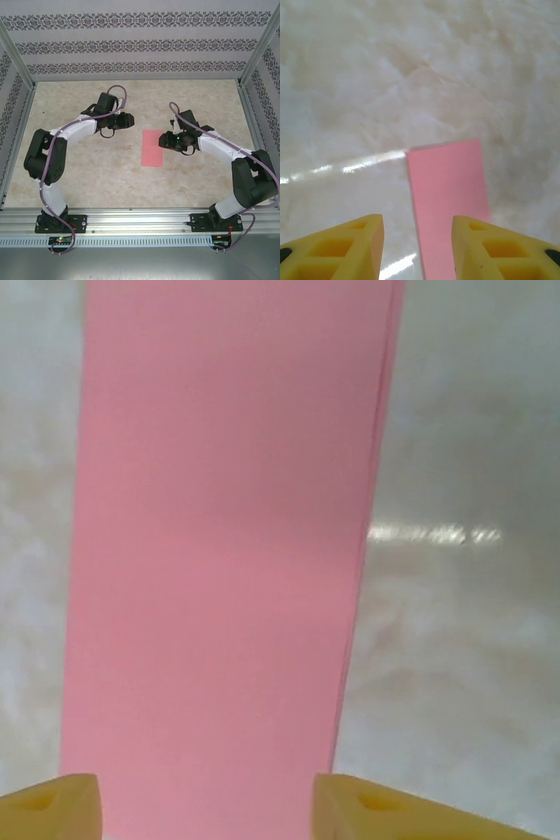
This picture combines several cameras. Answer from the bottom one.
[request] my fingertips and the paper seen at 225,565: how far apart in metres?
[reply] 0.082
